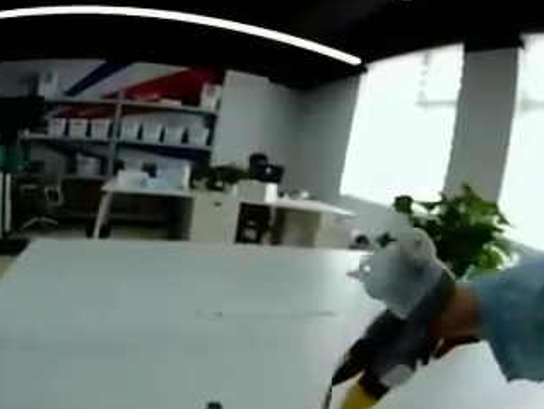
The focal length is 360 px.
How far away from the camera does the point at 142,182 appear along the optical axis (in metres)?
3.26

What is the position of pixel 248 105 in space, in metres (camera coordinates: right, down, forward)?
(-0.386, -1.676, 5.909)

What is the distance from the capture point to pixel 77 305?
0.59 m

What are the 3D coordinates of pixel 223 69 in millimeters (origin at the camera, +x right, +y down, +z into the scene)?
(-812, -2305, 5770)

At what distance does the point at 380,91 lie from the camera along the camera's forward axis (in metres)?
4.31

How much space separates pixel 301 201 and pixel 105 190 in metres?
2.10

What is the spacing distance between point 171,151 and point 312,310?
513.1 cm

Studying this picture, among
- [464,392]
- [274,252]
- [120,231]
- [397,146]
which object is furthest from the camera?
[120,231]

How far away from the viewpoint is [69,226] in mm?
4472

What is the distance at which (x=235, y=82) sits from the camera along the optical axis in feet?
19.11

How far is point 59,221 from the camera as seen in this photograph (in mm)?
4519

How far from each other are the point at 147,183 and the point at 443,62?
3.22m

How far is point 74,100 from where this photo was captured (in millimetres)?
4940

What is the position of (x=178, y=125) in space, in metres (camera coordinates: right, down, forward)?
(-1.458, -1.291, 5.543)

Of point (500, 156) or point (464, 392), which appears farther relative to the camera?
point (500, 156)

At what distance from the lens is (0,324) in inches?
18.17

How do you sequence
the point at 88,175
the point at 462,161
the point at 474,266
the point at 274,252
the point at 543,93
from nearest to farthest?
the point at 474,266
the point at 274,252
the point at 543,93
the point at 462,161
the point at 88,175

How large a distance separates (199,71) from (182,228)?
326.1 cm

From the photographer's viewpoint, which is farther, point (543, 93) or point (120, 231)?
point (120, 231)

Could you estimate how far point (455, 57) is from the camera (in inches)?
125.52

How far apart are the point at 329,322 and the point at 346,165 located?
4183 mm

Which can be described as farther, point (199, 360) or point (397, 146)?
point (397, 146)

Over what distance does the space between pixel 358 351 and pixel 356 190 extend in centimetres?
418.9
